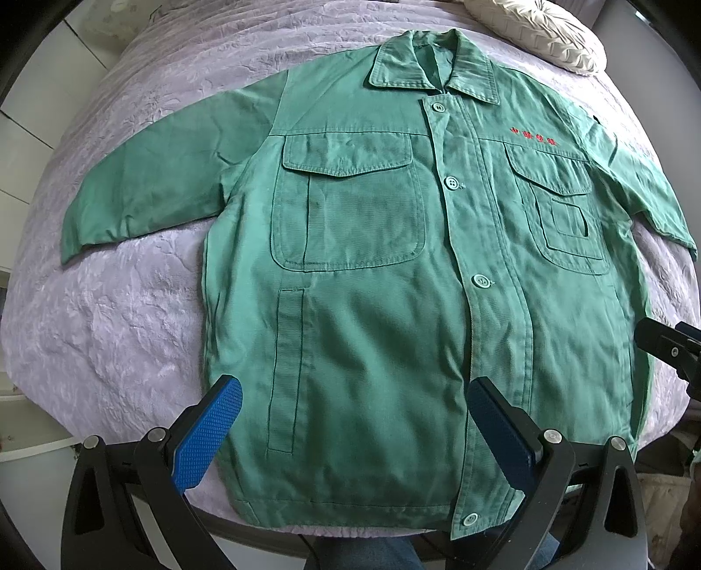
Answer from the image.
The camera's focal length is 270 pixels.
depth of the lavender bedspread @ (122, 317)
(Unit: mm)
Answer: 233 mm
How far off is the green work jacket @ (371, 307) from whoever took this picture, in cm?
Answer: 20.5 cm
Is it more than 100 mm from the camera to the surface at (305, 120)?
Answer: yes
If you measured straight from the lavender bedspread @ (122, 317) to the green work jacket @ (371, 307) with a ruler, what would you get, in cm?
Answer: 29.0 cm
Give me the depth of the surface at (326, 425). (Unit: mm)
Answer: 189 mm
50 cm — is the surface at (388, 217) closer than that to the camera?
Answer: yes
